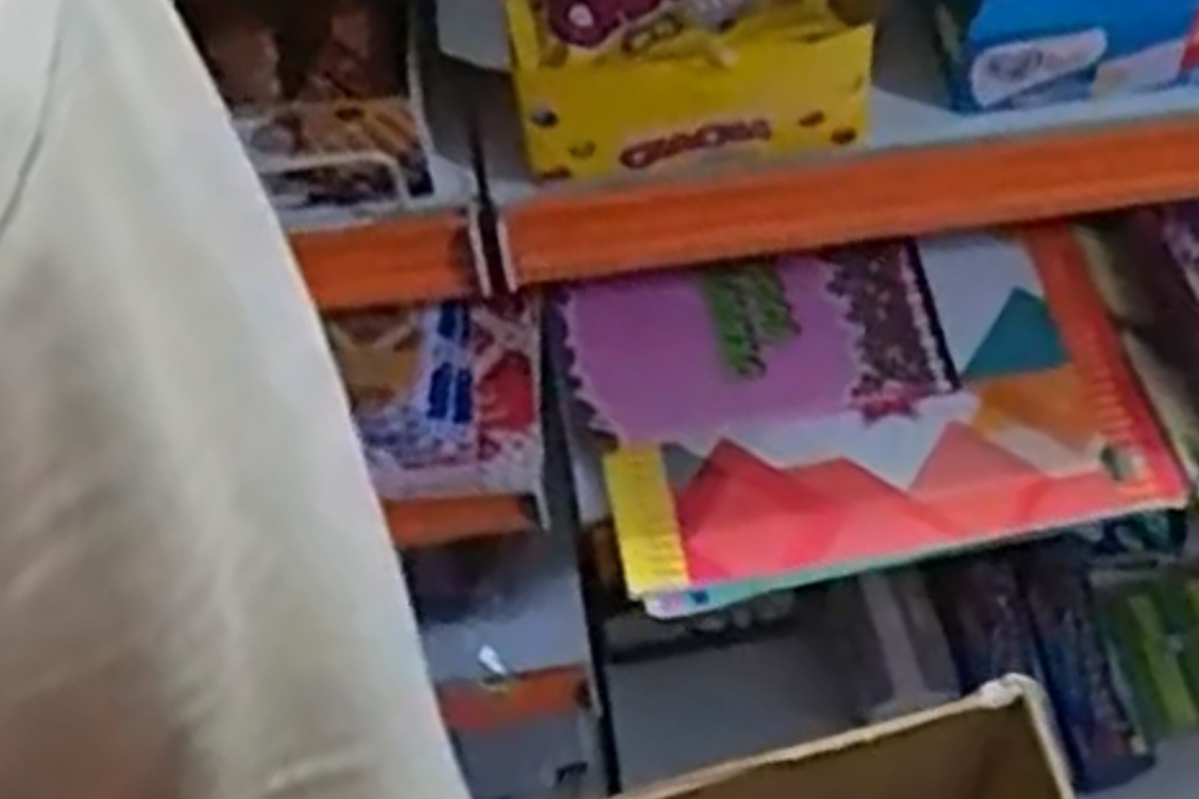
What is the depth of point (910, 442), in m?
0.886
